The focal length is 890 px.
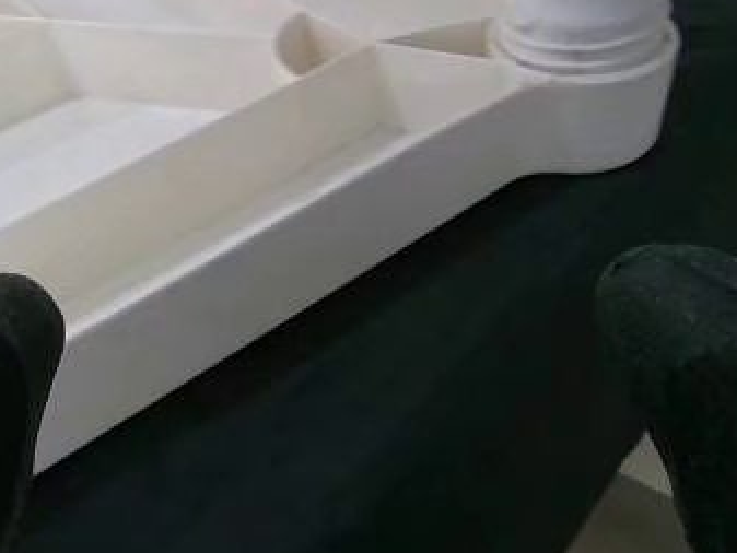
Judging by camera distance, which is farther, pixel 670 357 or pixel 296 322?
pixel 296 322

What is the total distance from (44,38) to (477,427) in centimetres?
21.0

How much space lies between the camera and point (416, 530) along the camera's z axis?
22.5cm

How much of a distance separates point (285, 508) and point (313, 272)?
2.48 inches

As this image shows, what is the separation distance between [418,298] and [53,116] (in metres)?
0.16

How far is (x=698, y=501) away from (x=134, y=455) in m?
0.16

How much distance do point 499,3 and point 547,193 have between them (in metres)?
0.07

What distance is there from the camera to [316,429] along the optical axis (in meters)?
0.23

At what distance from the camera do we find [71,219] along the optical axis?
23.4cm

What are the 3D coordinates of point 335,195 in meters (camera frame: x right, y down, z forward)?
(-0.009, -0.021, 0.234)

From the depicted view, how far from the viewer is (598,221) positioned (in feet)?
0.91

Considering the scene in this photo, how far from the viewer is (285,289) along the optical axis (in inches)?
9.36

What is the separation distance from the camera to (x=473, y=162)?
0.869 ft

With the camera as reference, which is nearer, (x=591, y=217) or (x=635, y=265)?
(x=635, y=265)

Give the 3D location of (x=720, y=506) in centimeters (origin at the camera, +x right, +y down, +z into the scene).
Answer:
(3.0, 2.0, 8.3)

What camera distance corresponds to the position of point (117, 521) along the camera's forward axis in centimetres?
20.8

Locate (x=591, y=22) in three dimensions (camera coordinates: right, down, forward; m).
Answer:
(0.064, -0.074, 0.260)

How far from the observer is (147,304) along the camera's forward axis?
0.681ft

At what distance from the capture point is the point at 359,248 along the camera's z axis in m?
0.25

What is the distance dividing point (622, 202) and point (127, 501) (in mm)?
172

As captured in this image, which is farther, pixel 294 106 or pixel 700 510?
pixel 294 106
